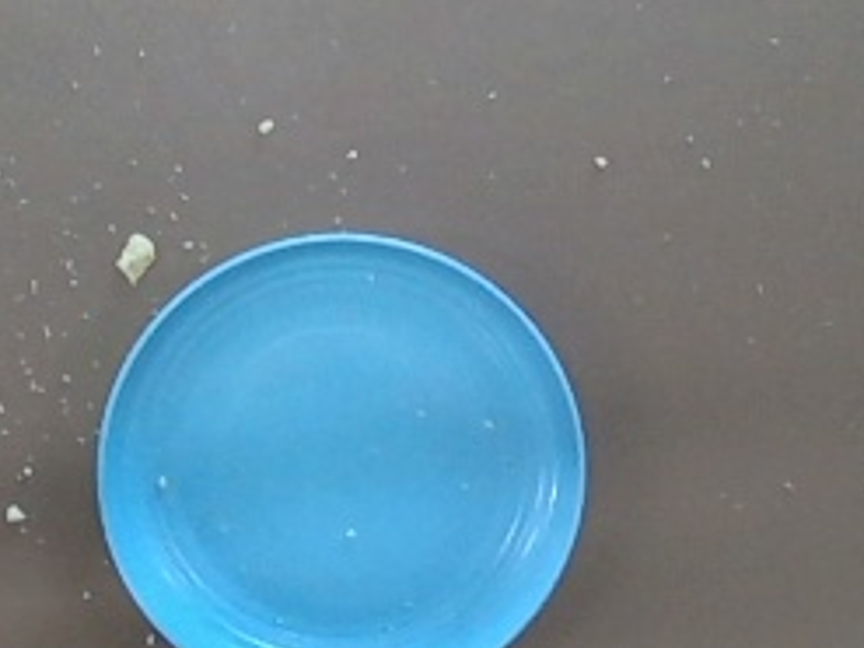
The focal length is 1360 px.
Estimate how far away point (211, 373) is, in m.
0.557
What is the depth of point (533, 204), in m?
0.554
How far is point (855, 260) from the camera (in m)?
0.555
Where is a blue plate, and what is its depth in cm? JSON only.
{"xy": [341, 453], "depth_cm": 56.6}
